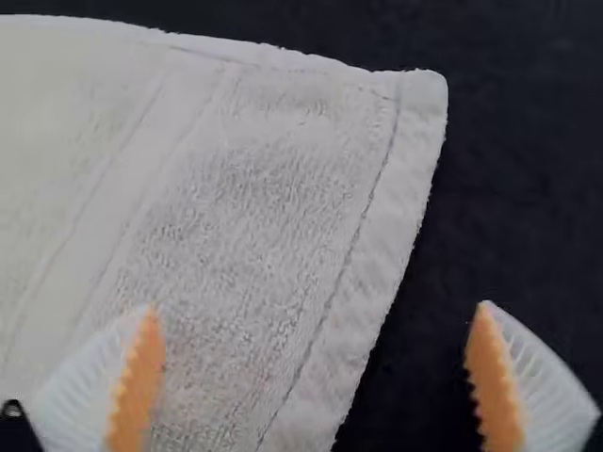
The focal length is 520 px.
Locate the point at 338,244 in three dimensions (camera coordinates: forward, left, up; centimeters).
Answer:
(12.8, -0.7, -0.2)

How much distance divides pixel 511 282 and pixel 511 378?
0.126ft

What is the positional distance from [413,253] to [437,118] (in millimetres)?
42

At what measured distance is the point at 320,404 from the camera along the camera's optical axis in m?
0.112

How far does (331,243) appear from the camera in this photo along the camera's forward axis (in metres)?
0.128

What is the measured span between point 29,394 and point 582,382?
0.478 feet

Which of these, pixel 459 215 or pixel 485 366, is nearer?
pixel 485 366

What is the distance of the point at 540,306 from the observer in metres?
0.118

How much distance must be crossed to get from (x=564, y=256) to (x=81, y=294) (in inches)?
5.13

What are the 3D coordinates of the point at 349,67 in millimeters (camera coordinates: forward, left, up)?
(153, -13, 53)

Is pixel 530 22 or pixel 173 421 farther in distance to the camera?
pixel 530 22

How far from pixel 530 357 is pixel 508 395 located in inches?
0.44

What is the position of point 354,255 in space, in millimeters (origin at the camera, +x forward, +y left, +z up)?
(127, -11, -4)

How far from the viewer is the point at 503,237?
0.417 ft

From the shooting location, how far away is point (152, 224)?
13.4 cm

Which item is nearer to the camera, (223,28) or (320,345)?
(320,345)

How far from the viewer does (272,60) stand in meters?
0.156

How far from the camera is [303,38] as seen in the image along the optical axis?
0.529 ft

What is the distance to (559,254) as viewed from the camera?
4.87 inches

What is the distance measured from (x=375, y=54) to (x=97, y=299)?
4.41 inches

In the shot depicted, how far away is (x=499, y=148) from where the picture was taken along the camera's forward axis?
0.454 ft
